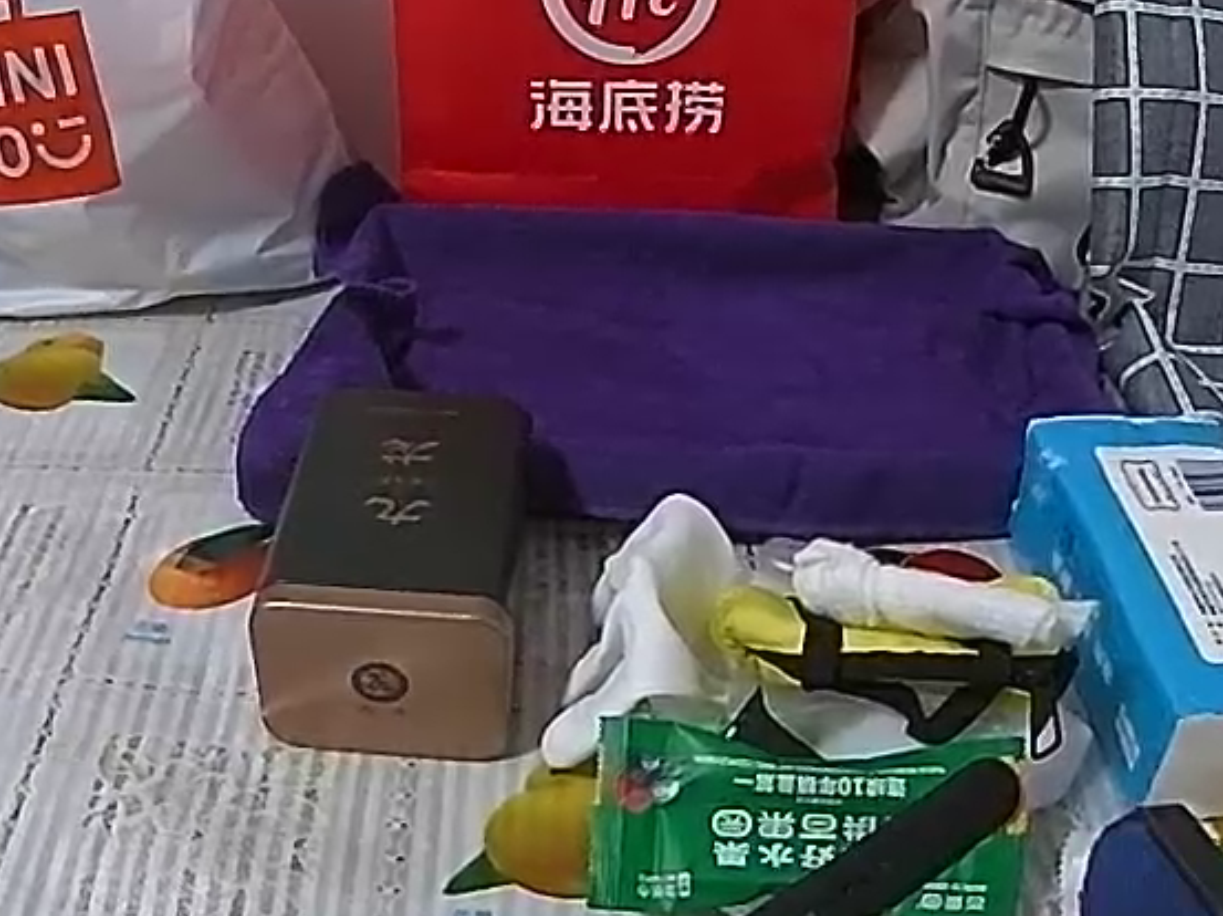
To push the green wipes pack seen at column 766, row 817 away from the blue tissue pack seen at column 1197, row 607, should I put my hand on the right or left side of the green wipes pack seen at column 766, row 817, as seen from the camera?
right
Is the white Miniso bag seen at column 36, row 38 less likely than the gold tin seen at column 390, row 596 to fit entirely within the robot hand?
yes
To put the white Miniso bag seen at column 36, row 38 at the image centre by sliding the object itself, should it move right or left?
right
